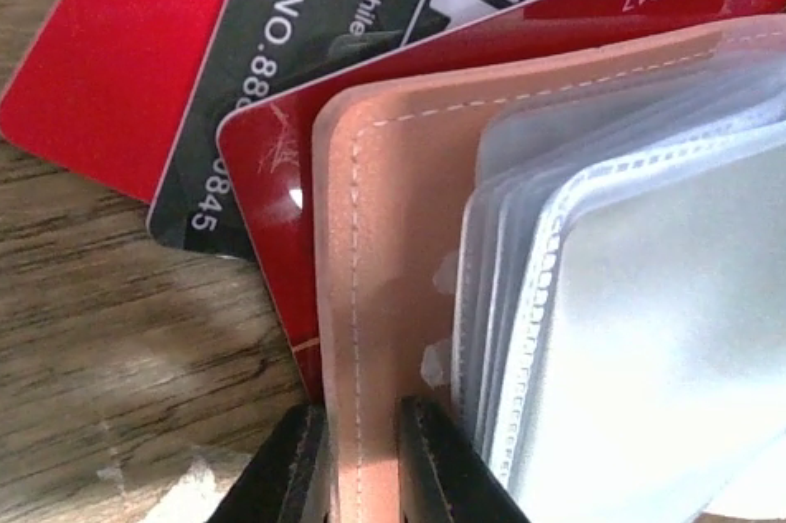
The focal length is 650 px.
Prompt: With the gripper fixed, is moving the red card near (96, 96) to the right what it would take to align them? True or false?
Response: true

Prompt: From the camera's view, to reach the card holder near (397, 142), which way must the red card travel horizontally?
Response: right

